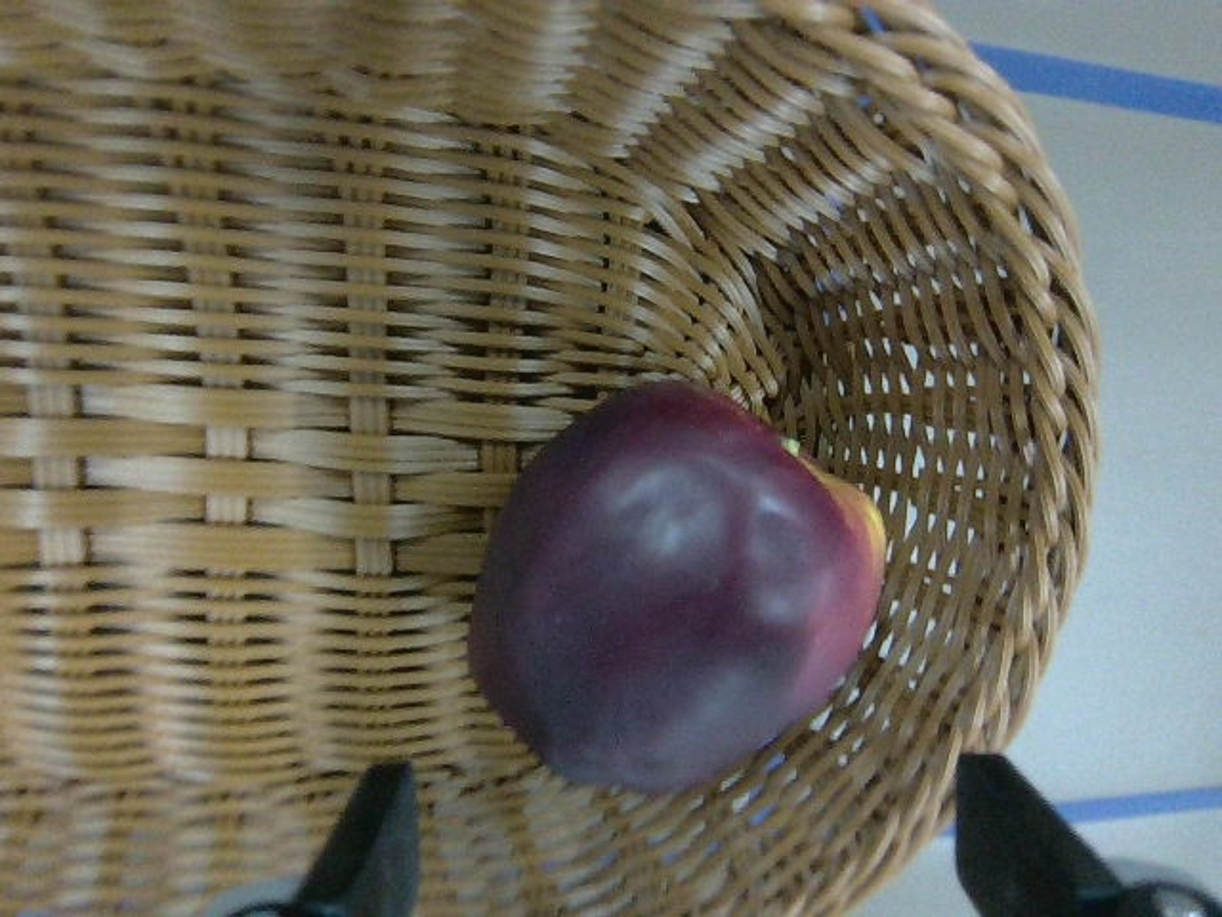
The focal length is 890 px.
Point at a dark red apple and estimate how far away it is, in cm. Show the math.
Location: (680, 577)
Endpoints: (550, 764), (778, 436)
Apparent span = sqrt((778 - 550)^2 + (764 - 436)^2) = 399 px
True span ≈ 8.8 cm
Distance = focal length * true span / apparent span = 890 * 8.8 / 399 = 19.6 cm
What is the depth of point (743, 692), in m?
0.19
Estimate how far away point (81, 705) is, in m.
0.21
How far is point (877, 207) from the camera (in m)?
0.20
